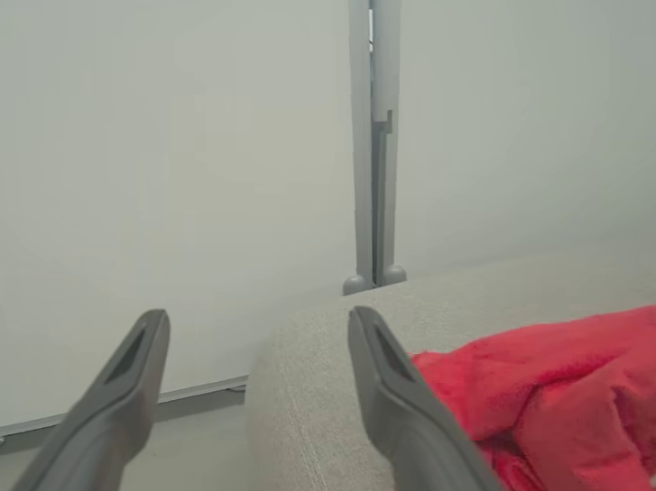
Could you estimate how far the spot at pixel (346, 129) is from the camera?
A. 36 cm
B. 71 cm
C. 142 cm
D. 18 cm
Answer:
B. 71 cm
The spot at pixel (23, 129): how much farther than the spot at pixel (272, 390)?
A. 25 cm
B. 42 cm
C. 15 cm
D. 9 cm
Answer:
C. 15 cm
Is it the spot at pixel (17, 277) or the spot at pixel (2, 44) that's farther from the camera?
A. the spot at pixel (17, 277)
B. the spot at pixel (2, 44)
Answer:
A. the spot at pixel (17, 277)
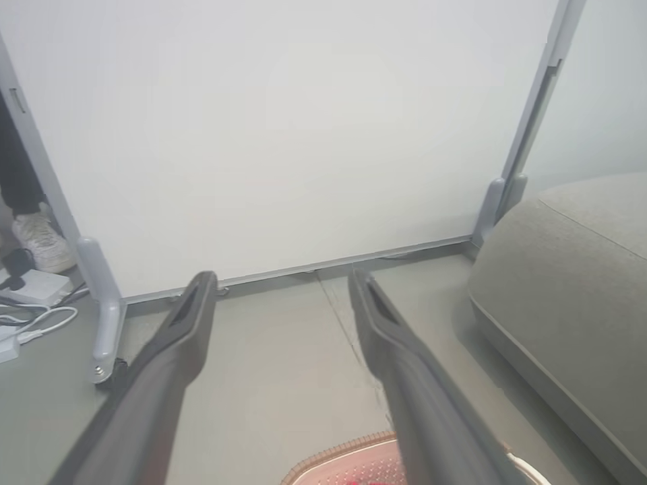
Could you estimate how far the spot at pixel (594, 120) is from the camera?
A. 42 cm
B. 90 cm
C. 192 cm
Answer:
B. 90 cm
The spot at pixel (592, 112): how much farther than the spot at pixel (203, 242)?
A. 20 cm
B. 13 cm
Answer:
A. 20 cm
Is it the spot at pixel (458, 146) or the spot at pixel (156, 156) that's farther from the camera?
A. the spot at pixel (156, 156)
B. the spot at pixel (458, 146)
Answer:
B. the spot at pixel (458, 146)
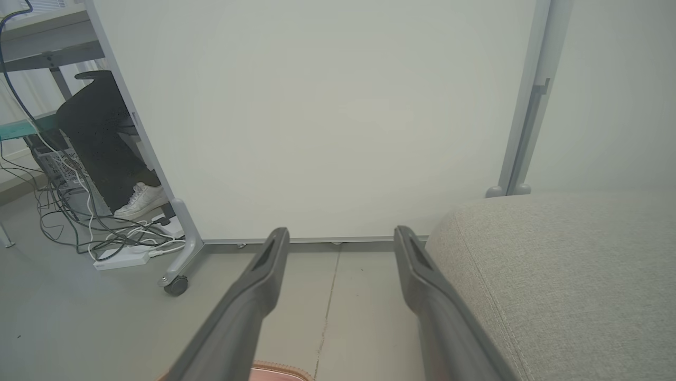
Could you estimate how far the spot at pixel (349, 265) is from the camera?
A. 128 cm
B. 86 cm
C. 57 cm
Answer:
B. 86 cm
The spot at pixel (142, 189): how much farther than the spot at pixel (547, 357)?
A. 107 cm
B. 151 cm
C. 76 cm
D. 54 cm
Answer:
A. 107 cm
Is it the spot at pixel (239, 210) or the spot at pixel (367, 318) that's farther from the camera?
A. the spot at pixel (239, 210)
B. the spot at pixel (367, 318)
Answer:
A. the spot at pixel (239, 210)
